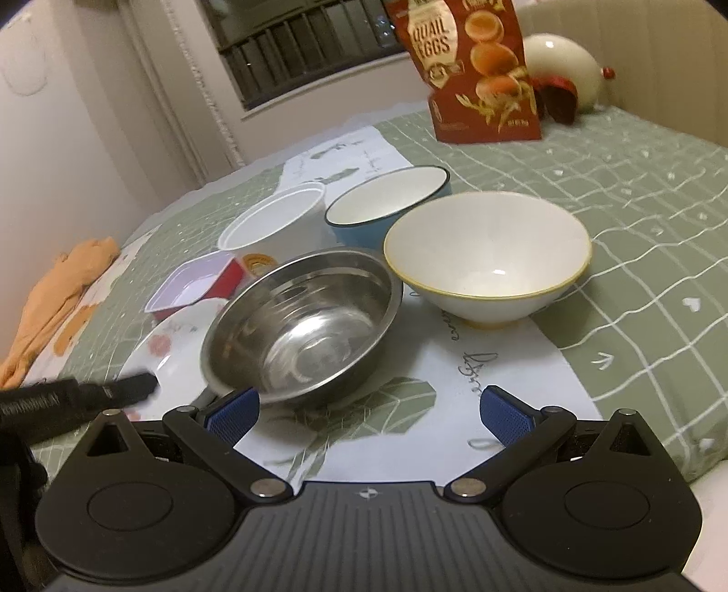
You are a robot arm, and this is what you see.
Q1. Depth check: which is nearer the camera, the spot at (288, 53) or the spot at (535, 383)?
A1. Looks like the spot at (535, 383).

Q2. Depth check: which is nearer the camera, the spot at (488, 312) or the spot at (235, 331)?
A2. Looks like the spot at (488, 312).

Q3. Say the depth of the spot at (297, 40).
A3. Estimated at 5.6 feet.

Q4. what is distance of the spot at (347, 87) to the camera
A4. That's 6.1 feet.

